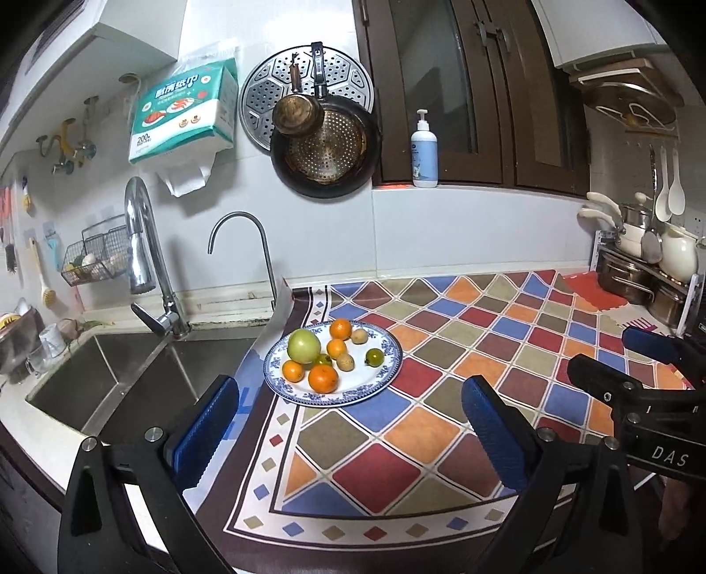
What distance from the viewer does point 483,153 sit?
22.51 inches

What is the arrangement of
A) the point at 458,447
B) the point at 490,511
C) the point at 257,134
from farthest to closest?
the point at 257,134, the point at 458,447, the point at 490,511

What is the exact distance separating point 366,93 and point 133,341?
2.765ft

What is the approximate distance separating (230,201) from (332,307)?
0.341 metres

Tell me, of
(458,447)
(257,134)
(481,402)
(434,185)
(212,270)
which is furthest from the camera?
(212,270)

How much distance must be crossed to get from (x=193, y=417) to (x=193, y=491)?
0.831ft

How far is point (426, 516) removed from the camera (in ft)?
0.609

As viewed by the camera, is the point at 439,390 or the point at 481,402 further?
the point at 439,390

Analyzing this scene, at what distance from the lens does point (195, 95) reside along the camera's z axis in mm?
350

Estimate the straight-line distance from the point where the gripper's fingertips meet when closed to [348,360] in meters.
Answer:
0.273

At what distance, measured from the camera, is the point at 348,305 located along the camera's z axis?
0.610 m

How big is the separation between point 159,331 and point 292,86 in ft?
1.978

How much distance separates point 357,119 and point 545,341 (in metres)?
0.552

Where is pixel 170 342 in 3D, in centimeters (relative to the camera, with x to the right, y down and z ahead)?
(-43.7, 10.3, 55.2)

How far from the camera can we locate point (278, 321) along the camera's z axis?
20.52 inches

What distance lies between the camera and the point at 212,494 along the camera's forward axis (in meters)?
0.211

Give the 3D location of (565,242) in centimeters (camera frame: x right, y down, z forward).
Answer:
(63.6, -17.2, 60.0)

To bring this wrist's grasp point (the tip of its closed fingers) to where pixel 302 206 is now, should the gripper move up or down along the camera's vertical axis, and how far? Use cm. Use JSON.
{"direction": "up", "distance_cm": 23.9}

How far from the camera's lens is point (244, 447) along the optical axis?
0.928 ft

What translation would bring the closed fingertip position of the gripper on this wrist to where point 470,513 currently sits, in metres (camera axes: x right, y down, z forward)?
(0.114, 0.166, 0.048)

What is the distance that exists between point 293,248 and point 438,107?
20.39 inches

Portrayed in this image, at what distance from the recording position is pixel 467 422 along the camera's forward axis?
0.286 metres

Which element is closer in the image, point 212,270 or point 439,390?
point 439,390

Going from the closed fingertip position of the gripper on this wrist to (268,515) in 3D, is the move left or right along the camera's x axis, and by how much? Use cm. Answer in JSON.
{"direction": "left", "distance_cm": 7.9}

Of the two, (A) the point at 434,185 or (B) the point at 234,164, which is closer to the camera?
(B) the point at 234,164

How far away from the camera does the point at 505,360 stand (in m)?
0.380

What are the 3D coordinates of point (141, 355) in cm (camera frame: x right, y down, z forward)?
(-50.0, 13.2, 50.3)
